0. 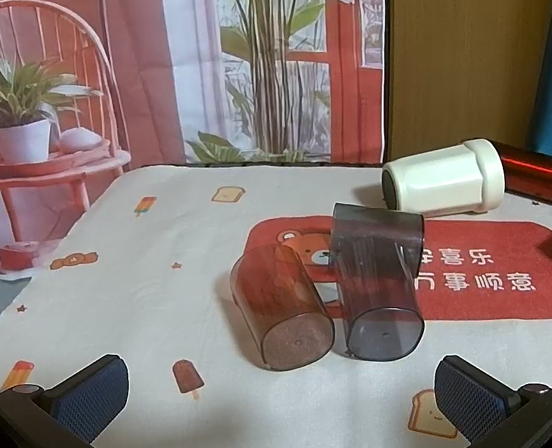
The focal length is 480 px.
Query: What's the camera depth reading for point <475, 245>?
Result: 50.5 cm
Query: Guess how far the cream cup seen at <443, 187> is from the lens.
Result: 51.6 cm
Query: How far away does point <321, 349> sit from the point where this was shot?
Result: 37.3 cm
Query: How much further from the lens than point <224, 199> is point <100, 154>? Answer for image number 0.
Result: 24.3 cm
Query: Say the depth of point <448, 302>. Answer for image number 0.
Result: 42.8 cm
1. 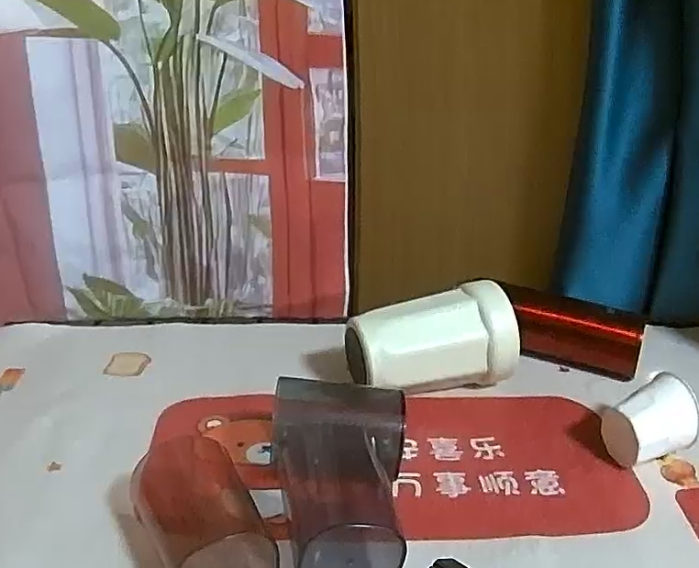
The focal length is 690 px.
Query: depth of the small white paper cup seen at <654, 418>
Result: 48.0 cm
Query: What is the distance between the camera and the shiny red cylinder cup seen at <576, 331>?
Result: 62.5 cm
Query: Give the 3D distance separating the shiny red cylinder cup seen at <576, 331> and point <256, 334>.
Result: 31.2 cm
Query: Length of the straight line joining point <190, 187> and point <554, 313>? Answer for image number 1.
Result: 45.6 cm
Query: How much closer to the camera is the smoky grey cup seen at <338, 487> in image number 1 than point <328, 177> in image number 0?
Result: 28.8 cm
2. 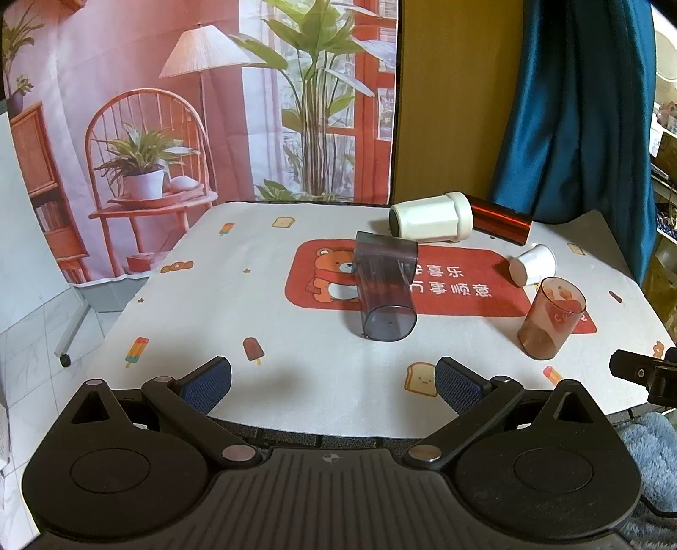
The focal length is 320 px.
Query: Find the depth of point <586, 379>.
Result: 30.1 cm
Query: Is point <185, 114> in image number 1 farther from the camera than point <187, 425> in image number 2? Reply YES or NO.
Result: YES
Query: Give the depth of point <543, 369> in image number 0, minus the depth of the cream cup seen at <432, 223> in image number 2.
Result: -15.6 cm
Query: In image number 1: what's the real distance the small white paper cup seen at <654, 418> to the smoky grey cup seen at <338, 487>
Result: 26.5 cm
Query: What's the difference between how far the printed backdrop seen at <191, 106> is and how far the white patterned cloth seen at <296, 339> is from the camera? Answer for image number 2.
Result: 26.7 cm
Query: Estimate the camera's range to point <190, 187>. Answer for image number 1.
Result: 82.8 cm
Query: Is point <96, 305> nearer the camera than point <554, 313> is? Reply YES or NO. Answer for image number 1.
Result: NO
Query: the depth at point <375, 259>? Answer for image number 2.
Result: 40.9 cm
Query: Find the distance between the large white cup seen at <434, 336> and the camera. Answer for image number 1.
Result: 55.2 cm
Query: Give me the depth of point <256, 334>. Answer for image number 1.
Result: 67.4 cm
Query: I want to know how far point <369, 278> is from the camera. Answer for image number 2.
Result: 38.4 cm
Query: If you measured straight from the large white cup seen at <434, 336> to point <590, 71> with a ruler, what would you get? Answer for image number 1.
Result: 32.1 cm
